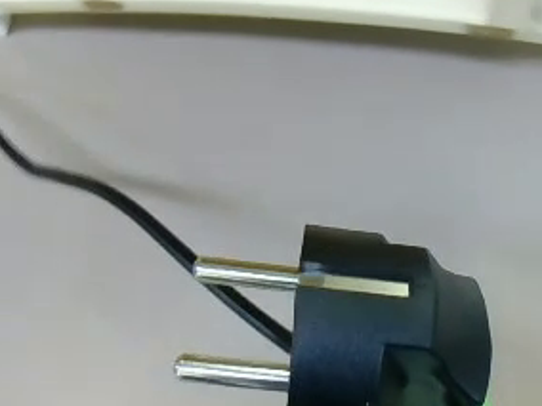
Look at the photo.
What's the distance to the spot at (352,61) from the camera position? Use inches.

~14.1 inches

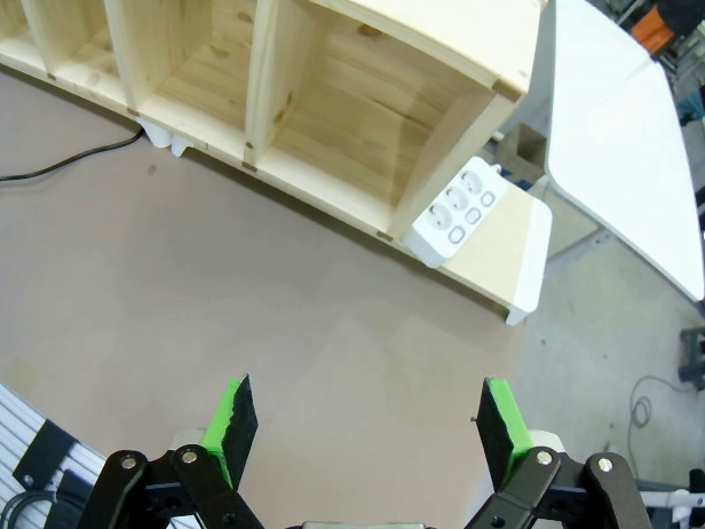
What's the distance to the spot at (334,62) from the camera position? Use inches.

~20.6 inches

